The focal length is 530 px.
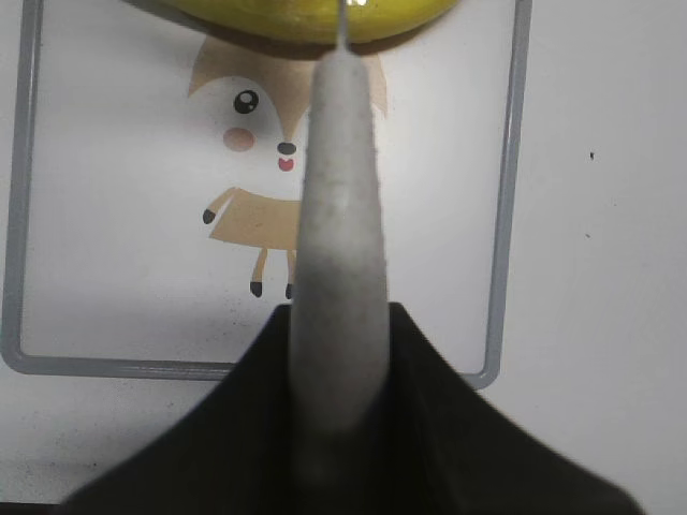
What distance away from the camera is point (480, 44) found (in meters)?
0.247

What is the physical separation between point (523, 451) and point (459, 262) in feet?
0.606

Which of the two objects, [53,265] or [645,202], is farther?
[645,202]

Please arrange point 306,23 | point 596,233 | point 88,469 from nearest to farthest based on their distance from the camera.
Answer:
point 306,23 → point 88,469 → point 596,233

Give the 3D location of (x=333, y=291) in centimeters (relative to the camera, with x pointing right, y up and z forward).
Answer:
(-0.2, -0.9, 8.8)

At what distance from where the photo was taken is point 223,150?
0.775 feet

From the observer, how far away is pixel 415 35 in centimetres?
24.3

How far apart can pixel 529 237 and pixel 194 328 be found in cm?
16.3

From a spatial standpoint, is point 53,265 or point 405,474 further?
point 53,265

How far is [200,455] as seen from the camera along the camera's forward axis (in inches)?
2.60

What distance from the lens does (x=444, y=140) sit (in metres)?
0.246

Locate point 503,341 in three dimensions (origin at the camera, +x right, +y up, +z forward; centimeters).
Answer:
(7.7, -5.0, 25.6)

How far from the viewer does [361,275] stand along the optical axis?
89 millimetres

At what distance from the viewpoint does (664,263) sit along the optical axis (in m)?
0.263

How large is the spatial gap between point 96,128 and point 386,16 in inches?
5.24

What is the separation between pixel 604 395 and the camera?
0.861 feet

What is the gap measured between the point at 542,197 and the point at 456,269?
56 mm

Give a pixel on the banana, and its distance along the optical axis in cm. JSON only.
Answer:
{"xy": [310, 16], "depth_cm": 21.0}
